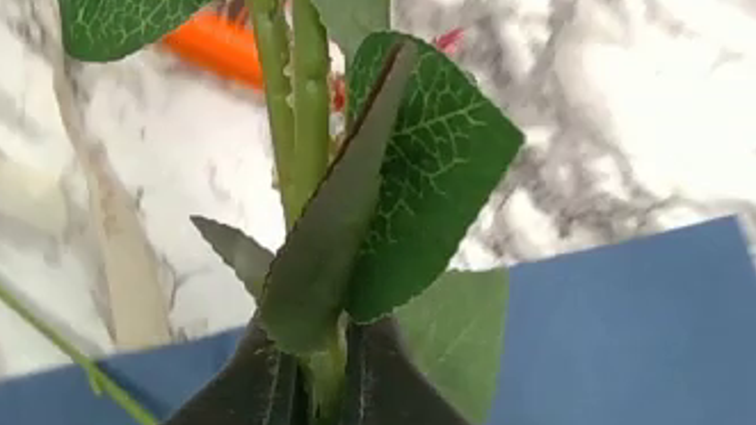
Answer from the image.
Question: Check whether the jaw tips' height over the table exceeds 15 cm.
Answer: yes

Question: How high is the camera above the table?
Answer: around 43.0 cm

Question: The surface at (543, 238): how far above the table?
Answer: around 0.0 cm

